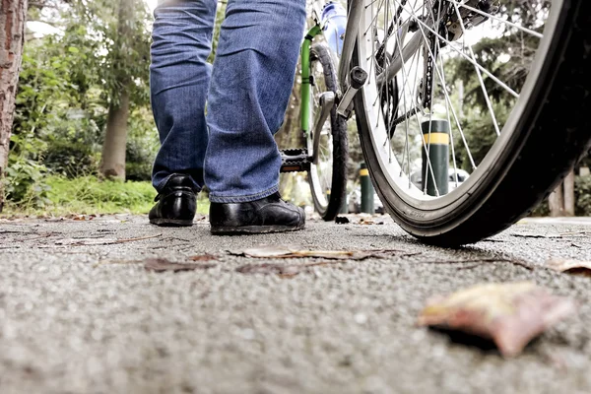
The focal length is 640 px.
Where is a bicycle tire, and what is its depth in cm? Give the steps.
Location: (338, 144)
Opposite edges: (322, 43), (332, 219)
Apparent size = √((332 - 322)² + (219 - 43)²) = 176 px
Physical size ≈ 62.7 cm
Depth = focal length · physical size / apparent size = 640 · 62.7 / 176 = 228.0 cm
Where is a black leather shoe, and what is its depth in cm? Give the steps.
Location: (256, 217)
Opposite edges: (210, 219), (304, 215)
Apparent size = √((304 - 210)² + (219 - 215)²) = 94 px
Physical size ≈ 23.6 cm
Depth = focal length · physical size / apparent size = 640 · 23.6 / 94 = 160.7 cm
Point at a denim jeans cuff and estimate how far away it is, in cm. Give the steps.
Location: (243, 198)
Opposite edges: (210, 200), (278, 190)
Apparent size = √((278 - 210)² + (200 - 190)²) = 69 px
Physical size ≈ 16.9 cm
Depth = focal length · physical size / apparent size = 640 · 16.9 / 69 = 156.8 cm
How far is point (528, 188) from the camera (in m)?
1.158
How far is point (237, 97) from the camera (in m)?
1.552
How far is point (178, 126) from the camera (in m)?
1.907
